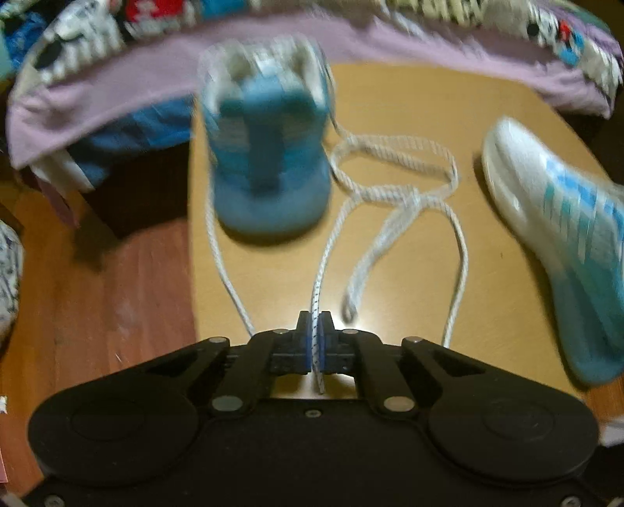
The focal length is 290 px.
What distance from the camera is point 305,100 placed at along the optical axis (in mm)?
148

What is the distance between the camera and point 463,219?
0.755 feet

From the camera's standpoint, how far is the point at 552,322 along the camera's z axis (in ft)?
0.593

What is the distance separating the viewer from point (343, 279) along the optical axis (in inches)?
7.90

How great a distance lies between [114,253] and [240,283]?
1.802 ft

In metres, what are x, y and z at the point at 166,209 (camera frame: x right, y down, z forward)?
(-0.314, -0.090, 0.563)

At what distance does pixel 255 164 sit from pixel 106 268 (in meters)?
0.582

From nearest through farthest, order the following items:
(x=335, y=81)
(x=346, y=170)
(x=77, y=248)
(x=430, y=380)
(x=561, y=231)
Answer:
(x=430, y=380), (x=561, y=231), (x=346, y=170), (x=335, y=81), (x=77, y=248)

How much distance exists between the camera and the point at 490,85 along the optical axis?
38.7cm

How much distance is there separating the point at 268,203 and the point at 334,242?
5.9 cm

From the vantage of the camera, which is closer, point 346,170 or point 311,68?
point 311,68

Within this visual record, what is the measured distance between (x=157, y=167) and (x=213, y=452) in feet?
1.748

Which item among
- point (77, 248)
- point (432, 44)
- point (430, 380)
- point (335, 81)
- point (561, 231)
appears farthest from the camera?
point (77, 248)

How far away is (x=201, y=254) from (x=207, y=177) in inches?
3.18

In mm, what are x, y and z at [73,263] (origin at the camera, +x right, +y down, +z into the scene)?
(-603, 30, 544)

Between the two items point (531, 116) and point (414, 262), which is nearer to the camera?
point (414, 262)

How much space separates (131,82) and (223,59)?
0.275 metres

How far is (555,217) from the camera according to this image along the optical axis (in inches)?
6.67

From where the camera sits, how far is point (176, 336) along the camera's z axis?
47.9cm

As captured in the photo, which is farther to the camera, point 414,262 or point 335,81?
point 335,81

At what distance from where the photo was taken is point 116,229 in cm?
54.9

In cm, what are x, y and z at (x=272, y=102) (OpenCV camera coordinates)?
(-2.1, -7.5, 13.2)

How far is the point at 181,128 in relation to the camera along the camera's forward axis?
41.1 cm
